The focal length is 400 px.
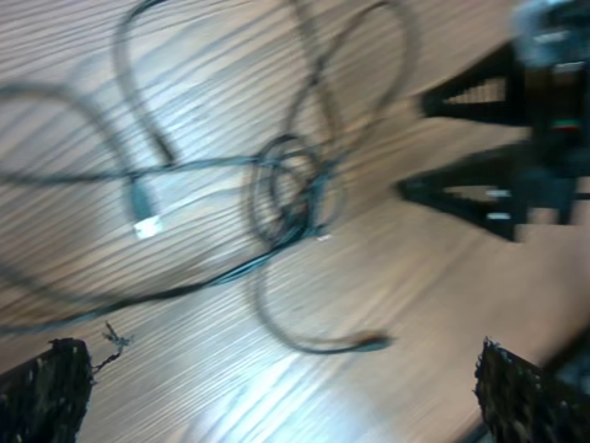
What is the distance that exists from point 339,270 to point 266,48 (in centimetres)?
20.4

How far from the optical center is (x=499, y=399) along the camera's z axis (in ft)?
0.284

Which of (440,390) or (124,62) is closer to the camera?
(124,62)

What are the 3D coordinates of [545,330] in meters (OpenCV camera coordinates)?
(0.310, 0.135, 0.496)

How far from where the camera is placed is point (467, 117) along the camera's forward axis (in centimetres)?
30.7

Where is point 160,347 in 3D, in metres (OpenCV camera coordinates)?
(-0.106, 0.099, 0.311)

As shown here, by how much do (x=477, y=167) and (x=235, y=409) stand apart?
27.0 cm

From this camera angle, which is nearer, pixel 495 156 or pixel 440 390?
pixel 495 156

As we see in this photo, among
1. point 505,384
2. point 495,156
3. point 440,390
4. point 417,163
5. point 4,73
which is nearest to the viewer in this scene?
point 505,384

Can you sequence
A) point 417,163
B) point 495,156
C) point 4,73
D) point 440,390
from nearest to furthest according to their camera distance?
point 495,156
point 4,73
point 417,163
point 440,390

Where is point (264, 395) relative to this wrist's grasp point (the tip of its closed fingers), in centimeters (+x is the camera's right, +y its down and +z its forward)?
(-2.4, 11.9, 25.4)

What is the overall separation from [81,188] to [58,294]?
7.7 centimetres

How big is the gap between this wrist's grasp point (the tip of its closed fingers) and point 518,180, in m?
0.172

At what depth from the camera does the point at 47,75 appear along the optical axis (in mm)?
270

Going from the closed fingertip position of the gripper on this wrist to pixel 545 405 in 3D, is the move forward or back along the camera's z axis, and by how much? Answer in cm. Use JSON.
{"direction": "back", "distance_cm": 2.3}

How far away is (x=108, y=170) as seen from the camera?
28.9cm

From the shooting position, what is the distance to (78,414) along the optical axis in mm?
89

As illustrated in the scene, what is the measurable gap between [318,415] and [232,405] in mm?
86

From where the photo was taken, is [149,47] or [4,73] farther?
[149,47]

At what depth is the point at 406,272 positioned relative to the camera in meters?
0.403

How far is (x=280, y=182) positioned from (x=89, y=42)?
17.5 centimetres

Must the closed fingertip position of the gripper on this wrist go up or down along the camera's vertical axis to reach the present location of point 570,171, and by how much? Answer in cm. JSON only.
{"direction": "up", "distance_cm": 6.0}

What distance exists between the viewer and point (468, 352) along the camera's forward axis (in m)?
0.446

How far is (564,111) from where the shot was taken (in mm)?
210

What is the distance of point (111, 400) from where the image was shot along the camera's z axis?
298 millimetres

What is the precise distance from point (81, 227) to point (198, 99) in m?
0.129

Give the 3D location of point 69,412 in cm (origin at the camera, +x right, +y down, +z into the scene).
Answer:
(-4.9, 4.1, 8.5)
